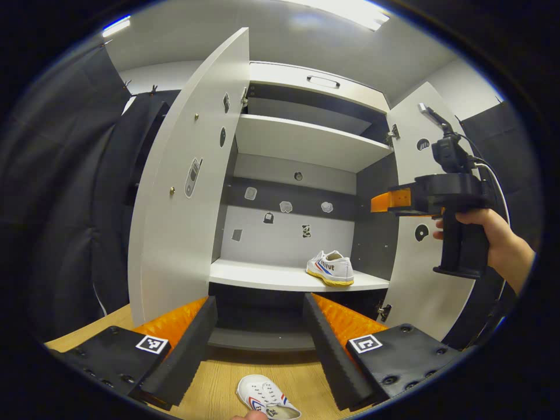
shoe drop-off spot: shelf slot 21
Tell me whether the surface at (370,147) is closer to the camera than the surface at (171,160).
no

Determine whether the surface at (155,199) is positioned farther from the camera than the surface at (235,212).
no

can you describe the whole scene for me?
a white cabinet with stickers on it stands with its doors open, and a white shoe with a yellow sole sits on one of its shelves. another white shoe is down at the bottom of the view, near a hand. black and orange gripper jaws poke in from below, and a hand on the right holds another gripper.

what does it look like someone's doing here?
it looks like they're using hand-held grippers to put a pair of white shoes into a cabinet, or take them out.

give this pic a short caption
an open white cabinet with a sneaker on its shelf, seen from between a pair of orange and black gripper jaws.

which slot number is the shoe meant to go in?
it's meant to go in shelf slot 21.

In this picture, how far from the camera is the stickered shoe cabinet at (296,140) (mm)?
roughly 552 mm

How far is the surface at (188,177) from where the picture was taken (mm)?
roughly 194 mm

